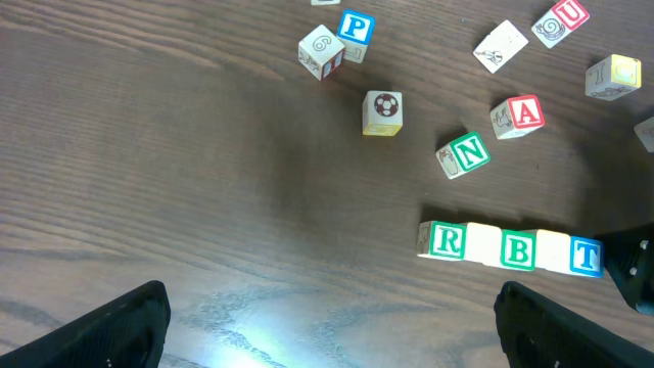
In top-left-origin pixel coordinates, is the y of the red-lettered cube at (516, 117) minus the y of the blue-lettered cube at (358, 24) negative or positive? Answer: Positive
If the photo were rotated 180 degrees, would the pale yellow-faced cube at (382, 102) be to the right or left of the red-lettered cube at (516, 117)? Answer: Right
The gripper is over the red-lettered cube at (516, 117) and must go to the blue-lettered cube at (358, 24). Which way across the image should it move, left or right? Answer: Left
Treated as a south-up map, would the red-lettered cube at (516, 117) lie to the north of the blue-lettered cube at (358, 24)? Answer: Yes
